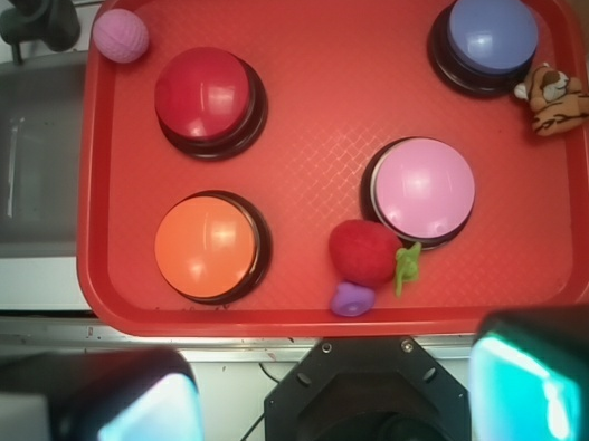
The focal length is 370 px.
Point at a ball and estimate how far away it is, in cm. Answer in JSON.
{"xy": [120, 36], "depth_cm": 26.2}
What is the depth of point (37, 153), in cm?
35.3
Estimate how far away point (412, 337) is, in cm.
28.2
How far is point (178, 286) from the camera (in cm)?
26.0
